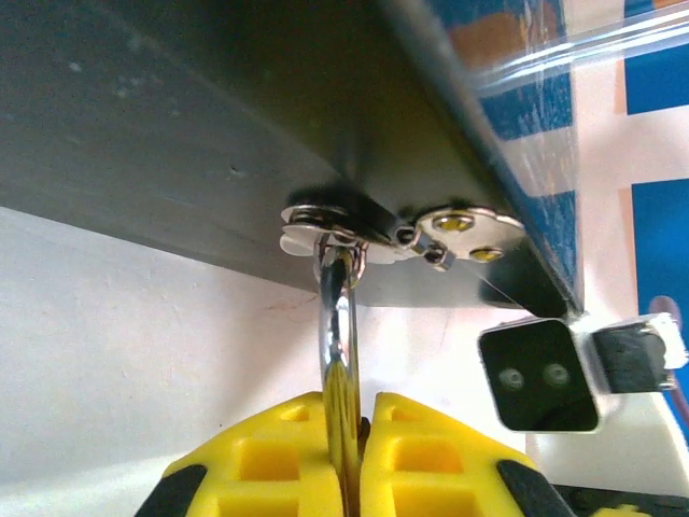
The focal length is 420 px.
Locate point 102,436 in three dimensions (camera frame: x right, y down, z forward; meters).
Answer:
(-0.052, 0.039, 0.090)

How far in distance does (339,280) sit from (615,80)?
2.496 ft

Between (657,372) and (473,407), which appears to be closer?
(657,372)

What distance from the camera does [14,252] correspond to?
78mm

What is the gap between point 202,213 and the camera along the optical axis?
79 mm

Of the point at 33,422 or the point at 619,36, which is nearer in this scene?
the point at 33,422

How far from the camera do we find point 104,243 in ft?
0.303

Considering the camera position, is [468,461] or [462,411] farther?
[462,411]

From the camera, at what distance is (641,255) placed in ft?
1.859

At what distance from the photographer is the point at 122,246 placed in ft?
0.314

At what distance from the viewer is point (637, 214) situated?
22.89 inches

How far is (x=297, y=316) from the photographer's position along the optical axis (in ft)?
0.487

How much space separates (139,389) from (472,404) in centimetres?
28.2

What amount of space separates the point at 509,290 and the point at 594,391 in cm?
6.3

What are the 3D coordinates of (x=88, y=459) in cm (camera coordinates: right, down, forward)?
(-5.4, 4.3, 8.8)

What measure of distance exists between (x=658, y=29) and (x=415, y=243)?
0.779 m

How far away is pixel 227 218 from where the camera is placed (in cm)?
8.0
